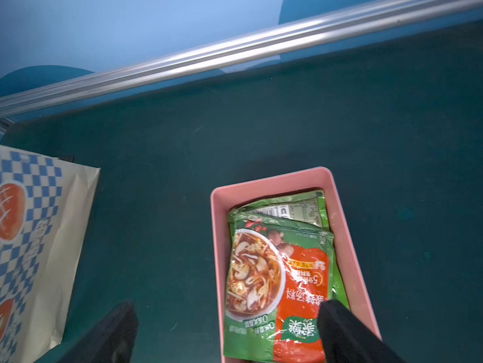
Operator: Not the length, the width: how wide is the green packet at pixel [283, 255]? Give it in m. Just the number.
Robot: 0.126
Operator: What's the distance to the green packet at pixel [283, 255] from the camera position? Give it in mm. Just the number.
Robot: 287
